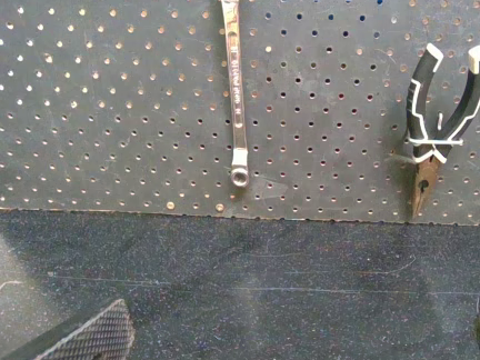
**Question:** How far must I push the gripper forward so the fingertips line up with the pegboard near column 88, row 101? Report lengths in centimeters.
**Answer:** 24.9 cm forward.

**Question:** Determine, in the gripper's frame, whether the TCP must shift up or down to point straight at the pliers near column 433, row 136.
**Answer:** It's down in the gripper's frame.

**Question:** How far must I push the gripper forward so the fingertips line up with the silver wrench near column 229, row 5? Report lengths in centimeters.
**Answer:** 23.3 cm forward.

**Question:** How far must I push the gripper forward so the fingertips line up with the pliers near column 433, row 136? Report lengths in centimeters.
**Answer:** 23.1 cm forward.

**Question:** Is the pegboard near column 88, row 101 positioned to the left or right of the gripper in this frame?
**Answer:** Left, no doubt.

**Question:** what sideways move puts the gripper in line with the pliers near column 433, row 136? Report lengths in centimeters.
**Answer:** Maybe 10.4 cm right.

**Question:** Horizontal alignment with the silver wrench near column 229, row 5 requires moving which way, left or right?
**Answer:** Pretty sure it's left.

